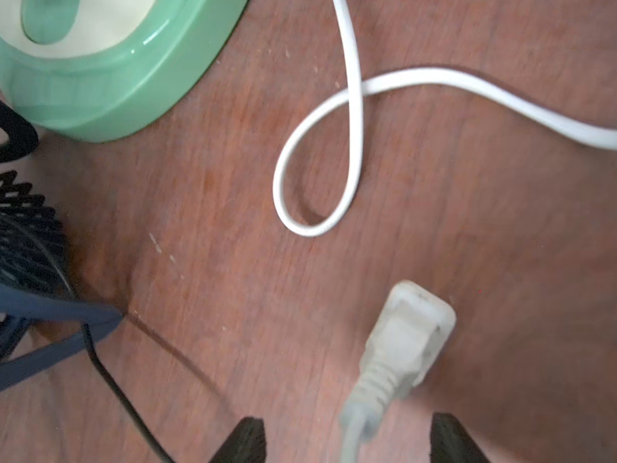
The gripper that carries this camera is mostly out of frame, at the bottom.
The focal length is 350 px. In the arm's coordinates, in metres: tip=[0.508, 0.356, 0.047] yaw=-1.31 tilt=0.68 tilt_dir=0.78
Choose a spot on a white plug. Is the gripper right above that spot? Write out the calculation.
White plug: pixel (405, 334)
Where the gripper would land: (386, 409)
Gap right in the image ~ 0.010 m
Gap up in the image ~ 0.025 m
Image right, in the arm's axes = (cos(yaw), sin(yaw)) = (cos(-1.31), sin(-1.31)) = (0.258, -0.966)
Image up, in the arm's axes = (-sin(yaw), cos(yaw)) = (0.966, 0.258)
Move = gap right * image right + gap up * image up = 0.010 * (0.258, -0.966) + 0.025 * (0.966, 0.258) = (0.027, -0.003) m
New position = tip + move = (0.508, 0.356) + (0.027, -0.003) = (0.535, 0.353) m
Length of the move = sqrt(0.027**2 + (-0.003)**2) = 0.027 m
Lined up (within 0.02 m)? 0.027 >= 0.02, so no
